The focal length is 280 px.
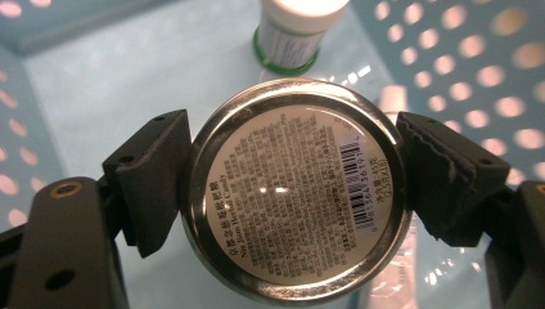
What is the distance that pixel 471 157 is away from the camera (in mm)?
64

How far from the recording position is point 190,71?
16.2 cm

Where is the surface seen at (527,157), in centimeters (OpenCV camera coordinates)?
(10.8, 0.1, 11.7)

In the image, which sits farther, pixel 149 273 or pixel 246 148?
pixel 149 273

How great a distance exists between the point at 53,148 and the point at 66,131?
0.011 metres

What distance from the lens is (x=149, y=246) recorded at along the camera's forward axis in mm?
68

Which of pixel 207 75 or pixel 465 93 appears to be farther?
pixel 207 75

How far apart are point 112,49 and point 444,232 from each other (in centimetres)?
18.2

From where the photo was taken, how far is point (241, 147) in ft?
0.232

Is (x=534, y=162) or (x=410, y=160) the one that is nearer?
(x=410, y=160)

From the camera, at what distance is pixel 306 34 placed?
127 millimetres

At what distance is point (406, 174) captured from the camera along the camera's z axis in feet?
0.248

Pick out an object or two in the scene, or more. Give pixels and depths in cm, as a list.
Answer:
- small bottle (296, 32): 12.6 cm
- round tin (294, 191): 7.2 cm

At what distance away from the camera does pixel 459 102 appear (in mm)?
135

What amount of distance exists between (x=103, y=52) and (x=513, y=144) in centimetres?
21.3

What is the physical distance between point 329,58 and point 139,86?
0.113 m

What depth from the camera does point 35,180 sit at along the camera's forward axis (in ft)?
0.437

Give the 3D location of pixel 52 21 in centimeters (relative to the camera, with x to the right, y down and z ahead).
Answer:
(-12.2, -7.4, 15.3)
